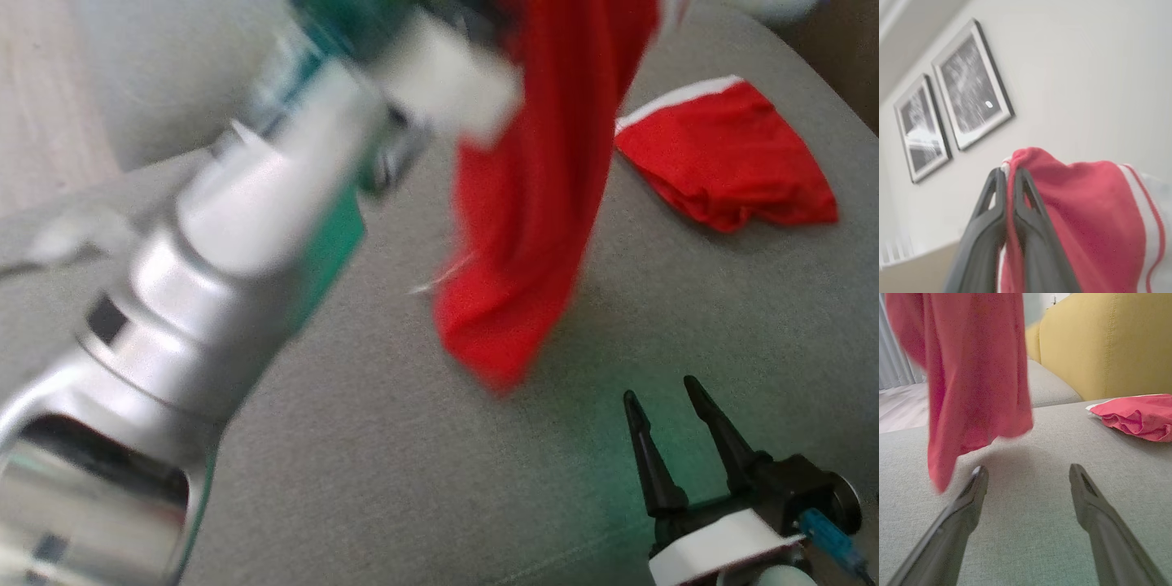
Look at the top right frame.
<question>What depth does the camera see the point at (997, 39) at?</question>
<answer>Roughly 147 cm</answer>
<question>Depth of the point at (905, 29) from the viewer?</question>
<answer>Roughly 158 cm</answer>
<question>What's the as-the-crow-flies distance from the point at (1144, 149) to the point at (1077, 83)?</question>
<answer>Roughly 41 cm</answer>
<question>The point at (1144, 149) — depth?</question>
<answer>Roughly 101 cm</answer>
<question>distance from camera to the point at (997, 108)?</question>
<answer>Roughly 136 cm</answer>
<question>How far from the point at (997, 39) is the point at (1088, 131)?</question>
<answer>Roughly 76 cm</answer>
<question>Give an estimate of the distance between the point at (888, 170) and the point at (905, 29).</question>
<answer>Roughly 102 cm</answer>
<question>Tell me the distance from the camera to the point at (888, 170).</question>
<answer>Roughly 194 cm</answer>
